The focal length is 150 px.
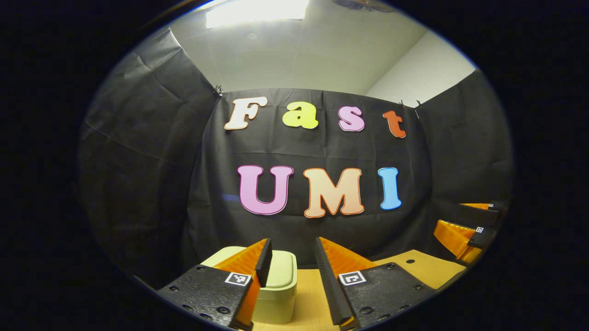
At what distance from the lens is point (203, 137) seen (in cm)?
79.7

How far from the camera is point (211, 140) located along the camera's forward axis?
2.634ft

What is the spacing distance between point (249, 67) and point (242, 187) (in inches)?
72.30

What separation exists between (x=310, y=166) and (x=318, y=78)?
1739 millimetres

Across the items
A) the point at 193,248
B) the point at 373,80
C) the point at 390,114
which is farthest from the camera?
the point at 373,80

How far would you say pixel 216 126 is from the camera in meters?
0.83

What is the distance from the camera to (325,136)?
32.66 inches

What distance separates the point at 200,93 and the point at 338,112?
94.3 cm

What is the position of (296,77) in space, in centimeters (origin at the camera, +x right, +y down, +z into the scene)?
(3.3, -145.1, 168.0)

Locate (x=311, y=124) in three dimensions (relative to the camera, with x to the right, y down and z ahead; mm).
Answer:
(103, -298, 843)

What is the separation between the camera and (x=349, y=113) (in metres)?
0.86

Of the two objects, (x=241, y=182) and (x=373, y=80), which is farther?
(x=373, y=80)

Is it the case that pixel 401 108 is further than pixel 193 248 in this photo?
Yes

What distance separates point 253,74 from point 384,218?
230.8 cm

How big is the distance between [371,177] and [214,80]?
95.45 inches

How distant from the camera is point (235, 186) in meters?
0.73

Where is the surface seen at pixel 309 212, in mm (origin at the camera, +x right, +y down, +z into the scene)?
(76, 254, 697)

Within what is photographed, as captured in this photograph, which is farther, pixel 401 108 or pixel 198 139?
pixel 401 108

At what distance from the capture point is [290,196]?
716mm

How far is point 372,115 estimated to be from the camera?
0.85m

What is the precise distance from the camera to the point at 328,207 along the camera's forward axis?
0.70 metres

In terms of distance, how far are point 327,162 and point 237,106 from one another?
0.74 metres

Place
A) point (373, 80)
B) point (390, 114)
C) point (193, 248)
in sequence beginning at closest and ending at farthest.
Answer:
point (193, 248) → point (390, 114) → point (373, 80)
